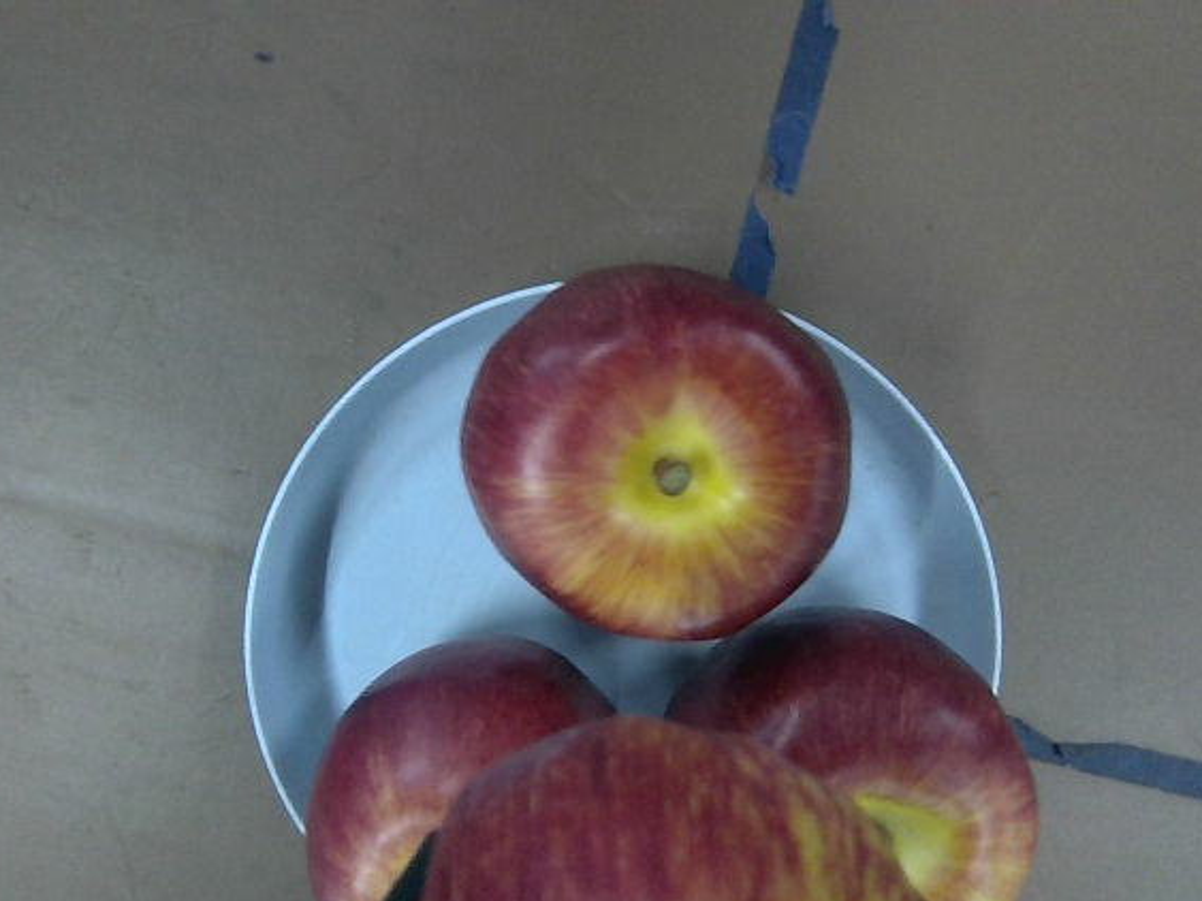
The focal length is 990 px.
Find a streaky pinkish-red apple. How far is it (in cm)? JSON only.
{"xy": [673, 880], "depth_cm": 9.8}
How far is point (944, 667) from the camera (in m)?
0.20
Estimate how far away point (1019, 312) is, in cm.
23.7
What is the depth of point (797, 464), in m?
0.18
